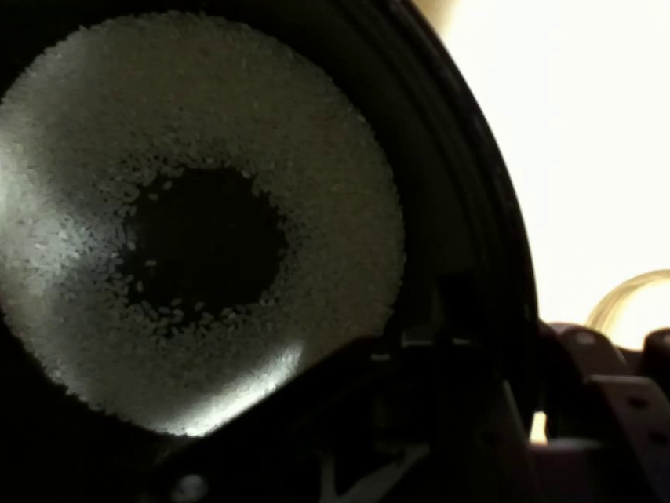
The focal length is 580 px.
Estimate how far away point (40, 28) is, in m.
0.181
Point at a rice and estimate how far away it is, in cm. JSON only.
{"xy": [159, 85], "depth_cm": 19.4}
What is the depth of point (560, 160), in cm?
48.6
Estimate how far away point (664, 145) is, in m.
0.480
